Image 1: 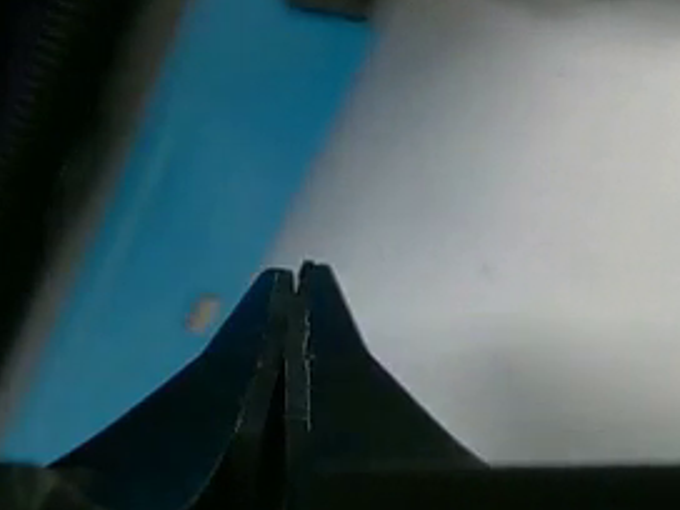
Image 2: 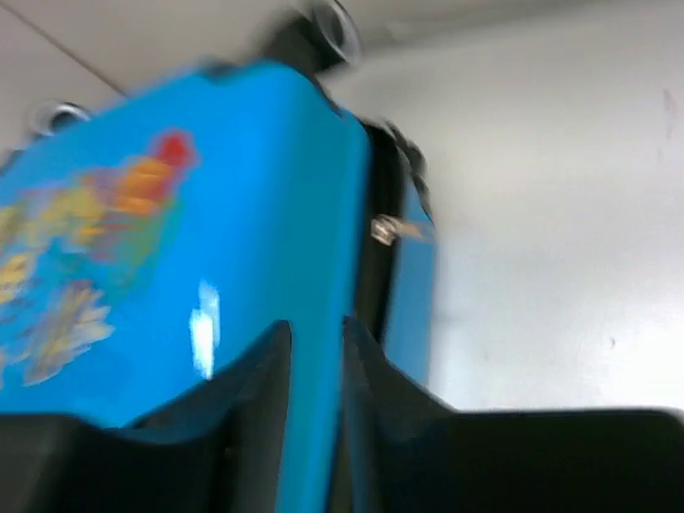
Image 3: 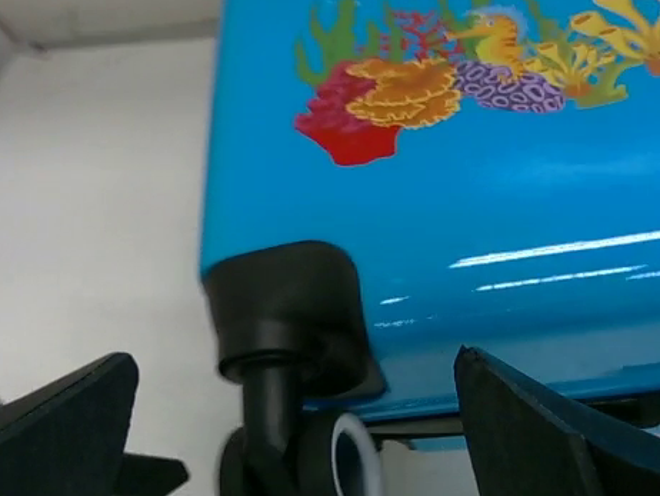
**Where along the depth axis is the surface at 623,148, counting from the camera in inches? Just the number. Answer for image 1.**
8.0

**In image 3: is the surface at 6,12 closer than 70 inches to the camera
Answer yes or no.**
Yes

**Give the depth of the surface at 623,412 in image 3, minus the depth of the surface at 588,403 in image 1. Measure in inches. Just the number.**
1.5

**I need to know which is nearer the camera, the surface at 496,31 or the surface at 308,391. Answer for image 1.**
surface at 308,391

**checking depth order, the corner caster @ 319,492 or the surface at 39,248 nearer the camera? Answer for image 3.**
corner caster @ 319,492

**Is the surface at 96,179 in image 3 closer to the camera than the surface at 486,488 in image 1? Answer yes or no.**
No

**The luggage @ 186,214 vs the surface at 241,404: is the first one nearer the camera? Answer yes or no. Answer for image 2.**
No

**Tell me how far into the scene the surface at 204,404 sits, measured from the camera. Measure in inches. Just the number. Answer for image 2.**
3.2

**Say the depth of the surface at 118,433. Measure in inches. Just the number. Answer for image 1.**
3.4

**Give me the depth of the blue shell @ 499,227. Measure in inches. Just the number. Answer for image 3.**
8.0

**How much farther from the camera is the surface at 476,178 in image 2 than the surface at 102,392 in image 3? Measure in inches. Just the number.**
13.7

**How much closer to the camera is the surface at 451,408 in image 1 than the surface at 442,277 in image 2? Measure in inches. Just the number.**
7.9

